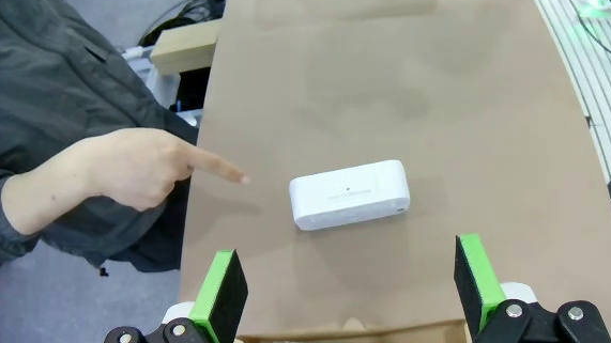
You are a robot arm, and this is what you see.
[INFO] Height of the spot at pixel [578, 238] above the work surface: 0.0 cm
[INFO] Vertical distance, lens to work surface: 47.1 cm
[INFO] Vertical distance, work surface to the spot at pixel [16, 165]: 16.4 cm
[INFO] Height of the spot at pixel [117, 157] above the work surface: 18.0 cm
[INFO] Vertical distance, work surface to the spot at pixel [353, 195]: 7.0 cm
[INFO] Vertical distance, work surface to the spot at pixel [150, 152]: 17.2 cm
